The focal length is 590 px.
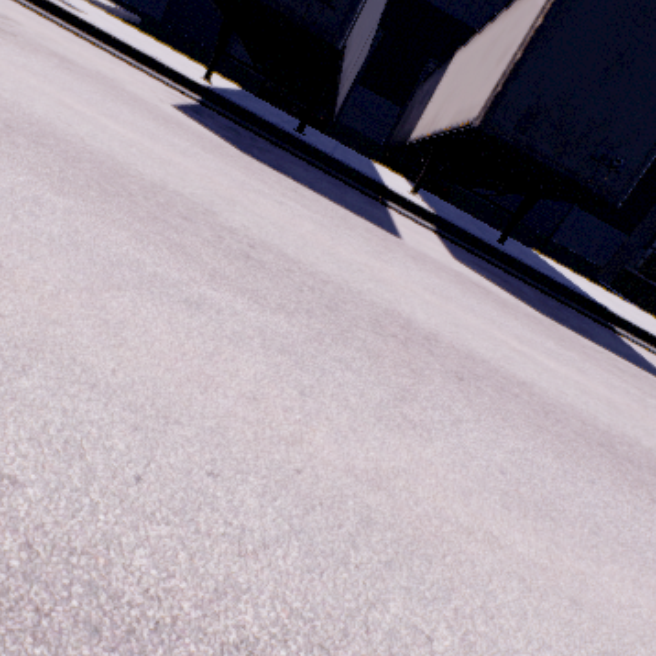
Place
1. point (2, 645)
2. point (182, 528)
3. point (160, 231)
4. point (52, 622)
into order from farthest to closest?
1. point (160, 231)
2. point (182, 528)
3. point (52, 622)
4. point (2, 645)

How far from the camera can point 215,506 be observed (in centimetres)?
181

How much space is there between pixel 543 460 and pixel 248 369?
2.06m

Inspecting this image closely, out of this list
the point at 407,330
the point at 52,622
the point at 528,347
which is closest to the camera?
the point at 52,622

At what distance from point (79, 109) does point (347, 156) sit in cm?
853

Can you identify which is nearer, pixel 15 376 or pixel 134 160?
pixel 15 376

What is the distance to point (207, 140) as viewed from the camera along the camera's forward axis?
7822 mm

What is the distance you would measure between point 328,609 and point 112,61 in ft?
34.5

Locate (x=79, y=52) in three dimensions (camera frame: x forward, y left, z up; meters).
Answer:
(8.95, 3.88, 4.26)

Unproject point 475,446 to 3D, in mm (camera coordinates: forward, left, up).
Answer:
(3390, -812, -674)

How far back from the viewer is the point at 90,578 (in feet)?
4.43

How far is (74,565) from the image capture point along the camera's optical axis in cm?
136

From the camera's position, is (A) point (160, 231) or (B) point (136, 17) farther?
(B) point (136, 17)

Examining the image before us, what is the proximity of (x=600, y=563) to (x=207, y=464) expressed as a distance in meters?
2.06

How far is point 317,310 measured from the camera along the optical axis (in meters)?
4.03

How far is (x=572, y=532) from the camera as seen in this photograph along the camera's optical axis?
307 centimetres

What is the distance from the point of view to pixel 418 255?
8253 millimetres

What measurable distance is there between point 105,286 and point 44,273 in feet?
0.94

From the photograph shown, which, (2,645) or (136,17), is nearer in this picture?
(2,645)

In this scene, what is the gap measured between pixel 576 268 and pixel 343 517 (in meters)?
26.2

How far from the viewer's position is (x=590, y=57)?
9.34 m

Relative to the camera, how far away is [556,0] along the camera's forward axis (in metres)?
9.15

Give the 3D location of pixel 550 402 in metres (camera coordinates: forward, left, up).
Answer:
(5.06, -1.80, -0.63)
